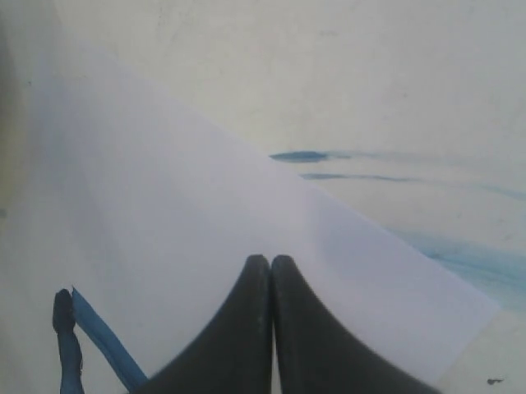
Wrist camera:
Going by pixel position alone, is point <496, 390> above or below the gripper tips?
Point <496, 390> appears below the gripper tips in the picture.
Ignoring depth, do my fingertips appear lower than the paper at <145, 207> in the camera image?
Yes.
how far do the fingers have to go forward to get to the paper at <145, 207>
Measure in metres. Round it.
Around 0.05 metres to go.
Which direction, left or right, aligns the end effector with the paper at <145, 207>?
Looks like left.
